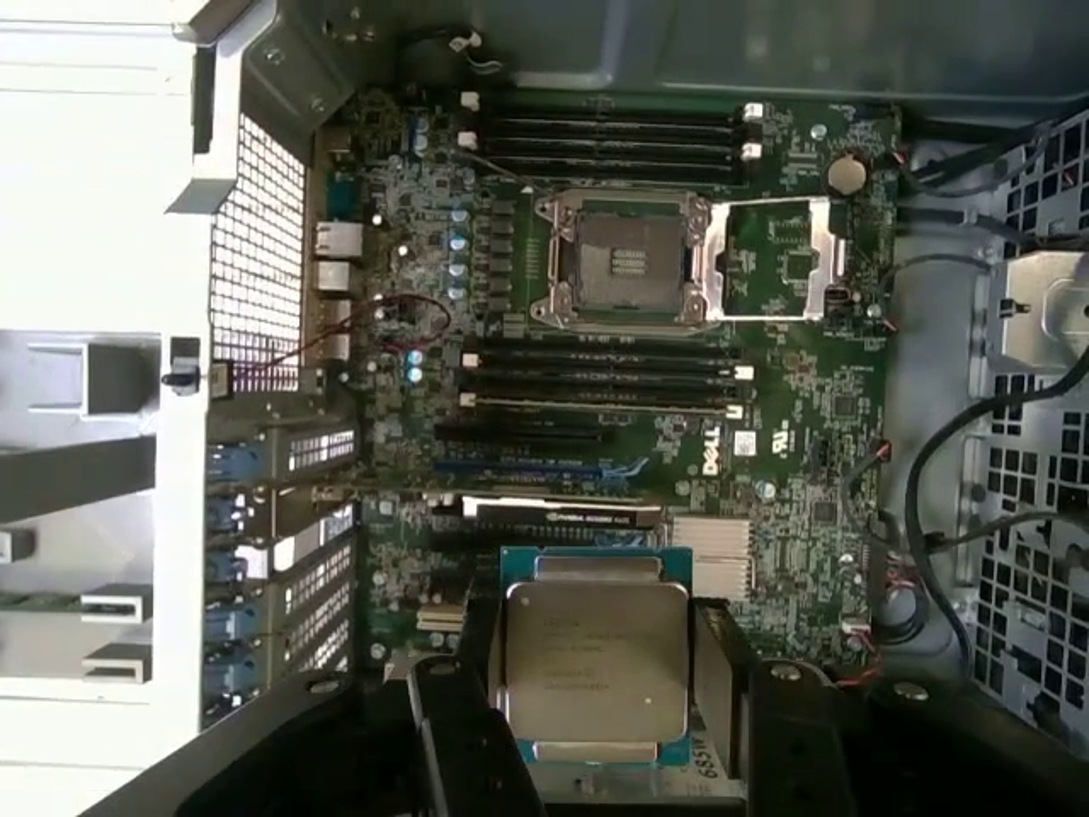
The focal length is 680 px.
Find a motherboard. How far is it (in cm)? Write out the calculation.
Pixel: (618, 339)
Edges: (339, 381), (882, 381)
Span in pixels = 882 - 339 = 543 px
Physical span ≈ 29.5 cm
Distance = focal length · physical span / span in pixels = 680 · 29.5 / 543 = 36.9 cm
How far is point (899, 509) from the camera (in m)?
0.378
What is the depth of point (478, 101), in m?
0.349
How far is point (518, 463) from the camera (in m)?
0.367
